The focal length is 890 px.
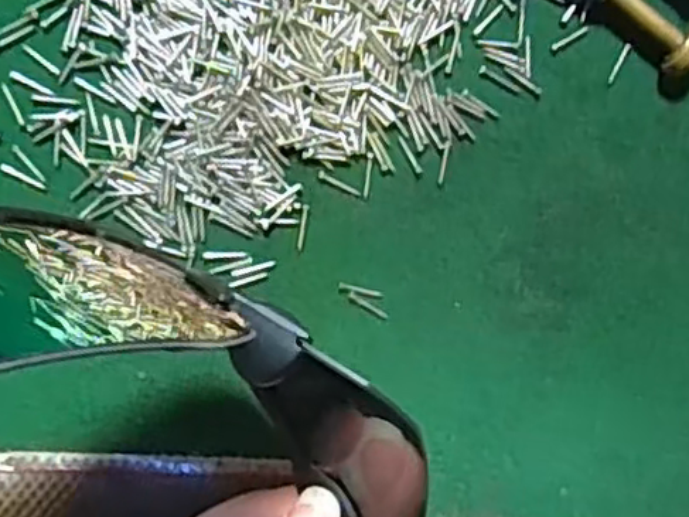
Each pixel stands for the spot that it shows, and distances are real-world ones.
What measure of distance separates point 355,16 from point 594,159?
3.04 inches

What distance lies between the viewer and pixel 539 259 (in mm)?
245

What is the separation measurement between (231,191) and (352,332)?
50 millimetres

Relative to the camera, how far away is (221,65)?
9.31 inches

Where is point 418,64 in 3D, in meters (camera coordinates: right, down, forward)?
(0.020, -0.053, 0.240)

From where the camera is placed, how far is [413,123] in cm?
24.1

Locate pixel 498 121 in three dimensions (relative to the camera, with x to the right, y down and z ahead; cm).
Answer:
(4.3, -3.8, 24.3)

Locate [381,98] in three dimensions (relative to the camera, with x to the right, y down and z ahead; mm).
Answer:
(10, -44, 240)

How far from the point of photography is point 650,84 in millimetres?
245

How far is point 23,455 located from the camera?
237 mm

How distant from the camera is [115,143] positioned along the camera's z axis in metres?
0.237

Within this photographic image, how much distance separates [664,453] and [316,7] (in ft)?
0.519

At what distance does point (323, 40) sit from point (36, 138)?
7.9 cm

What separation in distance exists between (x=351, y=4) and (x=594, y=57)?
70mm

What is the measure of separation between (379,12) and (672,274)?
110 mm

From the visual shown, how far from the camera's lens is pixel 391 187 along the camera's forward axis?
24.2 centimetres

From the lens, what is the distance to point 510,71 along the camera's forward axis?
0.796 feet

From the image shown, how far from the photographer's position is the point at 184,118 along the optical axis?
0.776 ft
